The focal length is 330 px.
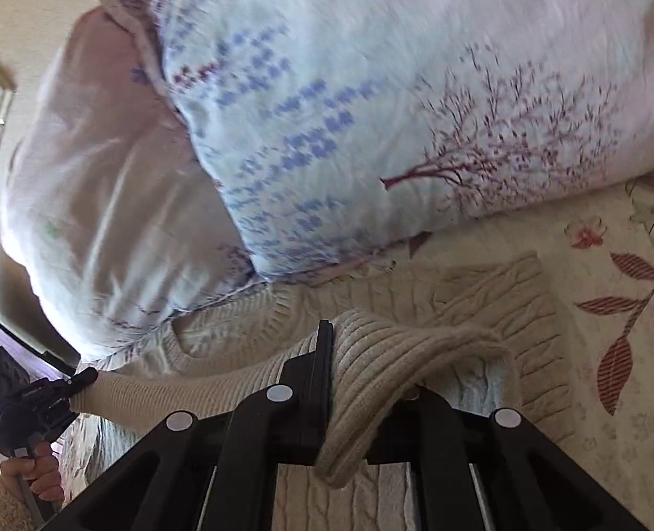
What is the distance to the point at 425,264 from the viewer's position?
0.684 feet

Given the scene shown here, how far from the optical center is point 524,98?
0.119 meters

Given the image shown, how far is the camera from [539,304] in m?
0.129

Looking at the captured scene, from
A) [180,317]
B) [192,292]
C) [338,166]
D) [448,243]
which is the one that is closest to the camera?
[338,166]

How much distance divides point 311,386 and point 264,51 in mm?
178

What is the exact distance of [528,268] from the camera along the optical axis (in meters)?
0.140

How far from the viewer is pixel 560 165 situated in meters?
0.131

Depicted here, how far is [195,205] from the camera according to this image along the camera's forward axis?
0.273 metres

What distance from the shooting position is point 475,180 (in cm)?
15.6

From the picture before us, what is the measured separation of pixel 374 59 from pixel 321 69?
30 mm

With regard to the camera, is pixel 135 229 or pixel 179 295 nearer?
pixel 135 229

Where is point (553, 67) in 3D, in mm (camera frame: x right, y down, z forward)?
(106, -92, 103)

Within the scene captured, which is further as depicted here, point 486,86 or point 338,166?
point 338,166

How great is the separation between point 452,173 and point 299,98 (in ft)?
0.310

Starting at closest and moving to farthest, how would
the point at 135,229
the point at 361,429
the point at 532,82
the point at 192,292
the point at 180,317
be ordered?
1. the point at 361,429
2. the point at 532,82
3. the point at 135,229
4. the point at 192,292
5. the point at 180,317

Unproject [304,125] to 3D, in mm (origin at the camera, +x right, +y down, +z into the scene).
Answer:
(-13, -79, 172)

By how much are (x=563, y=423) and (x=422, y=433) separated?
9.0 centimetres

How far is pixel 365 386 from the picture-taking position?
0.083 metres

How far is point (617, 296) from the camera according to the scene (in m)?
0.118

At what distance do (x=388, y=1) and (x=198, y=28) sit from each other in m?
0.134

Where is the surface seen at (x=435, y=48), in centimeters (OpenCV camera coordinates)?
(5.1, -10.3, 12.2)

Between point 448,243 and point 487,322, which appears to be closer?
point 487,322

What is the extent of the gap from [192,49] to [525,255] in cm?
24.9
